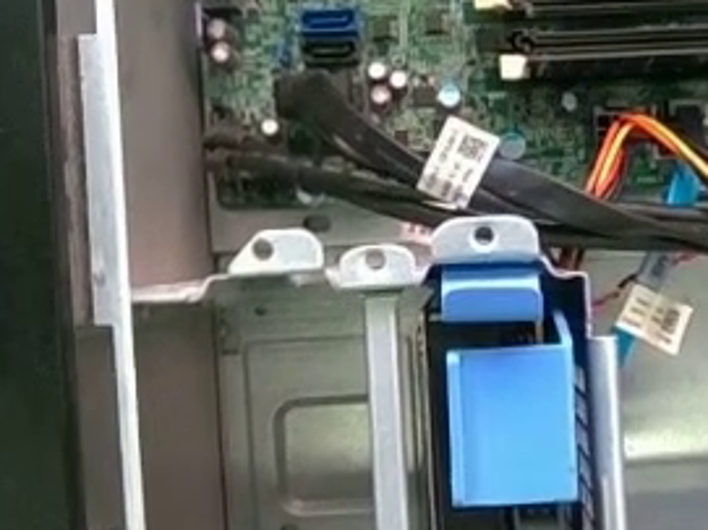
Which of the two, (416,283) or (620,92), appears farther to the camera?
(620,92)

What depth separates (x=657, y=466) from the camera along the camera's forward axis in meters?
0.319

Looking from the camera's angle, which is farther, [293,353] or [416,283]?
[293,353]

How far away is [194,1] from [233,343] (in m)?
0.103

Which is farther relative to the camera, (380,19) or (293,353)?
(293,353)

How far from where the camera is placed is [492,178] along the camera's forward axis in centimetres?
24.2

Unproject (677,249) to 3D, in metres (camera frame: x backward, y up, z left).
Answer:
(-0.255, 0.004, -0.082)

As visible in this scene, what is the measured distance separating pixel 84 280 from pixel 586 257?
143mm

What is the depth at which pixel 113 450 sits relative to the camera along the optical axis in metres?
0.164

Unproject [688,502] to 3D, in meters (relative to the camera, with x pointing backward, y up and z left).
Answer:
(-0.318, -0.076, -0.106)

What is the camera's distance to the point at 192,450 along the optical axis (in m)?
0.291

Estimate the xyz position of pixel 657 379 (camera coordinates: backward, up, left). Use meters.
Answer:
(-0.319, -0.037, -0.096)

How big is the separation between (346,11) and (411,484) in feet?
0.563

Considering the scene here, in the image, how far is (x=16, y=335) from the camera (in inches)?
6.24

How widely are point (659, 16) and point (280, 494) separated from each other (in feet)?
0.608

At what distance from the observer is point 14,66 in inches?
6.22

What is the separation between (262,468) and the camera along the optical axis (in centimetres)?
32.8

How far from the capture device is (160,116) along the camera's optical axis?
0.260 meters

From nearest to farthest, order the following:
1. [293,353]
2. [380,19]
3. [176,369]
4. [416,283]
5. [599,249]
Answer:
[416,283], [599,249], [176,369], [380,19], [293,353]

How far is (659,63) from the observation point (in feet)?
0.947

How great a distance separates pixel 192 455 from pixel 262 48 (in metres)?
0.119

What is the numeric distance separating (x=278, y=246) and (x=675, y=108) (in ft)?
0.551

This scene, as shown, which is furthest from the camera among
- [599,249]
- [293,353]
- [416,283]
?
[293,353]
